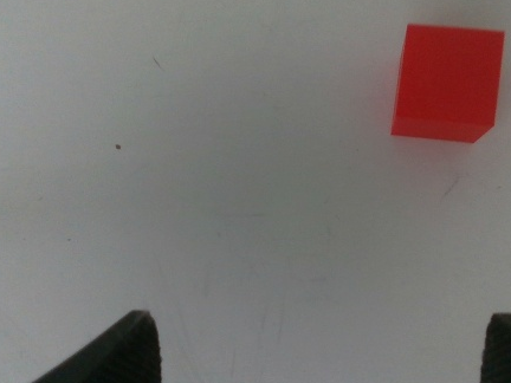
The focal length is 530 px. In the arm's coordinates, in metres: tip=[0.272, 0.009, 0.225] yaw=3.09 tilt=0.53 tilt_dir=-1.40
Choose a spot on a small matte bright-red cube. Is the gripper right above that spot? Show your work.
Small matte bright-red cube: at (451, 64)
Spot straight below the gripper: (346, 319)
Error right in the picture ≈ 0.057 m
Error up in the picture ≈ 0.127 m
Picture right, in the arm's axes = (cos(yaw), sin(yaw)) = (cos(3.09), sin(3.09)) = (-0.999, 0.052)
Picture up, in the arm's axes = (-sin(yaw), cos(yaw)) = (-0.052, -0.999)
Move = error right * picture right + error up * picture up = 0.057 * (-0.999, 0.052) + 0.127 * (-0.052, -0.999) = (-0.064, -0.124) m
New position = tip + move = (0.272, 0.009) + (-0.064, -0.124) = (0.208, -0.115) m
Length of the move = sqrt((-0.064)^2 + (-0.124)^2) = 0.140 m
Lined up (within 0.02 m)? 0.140 >= 0.02, so no
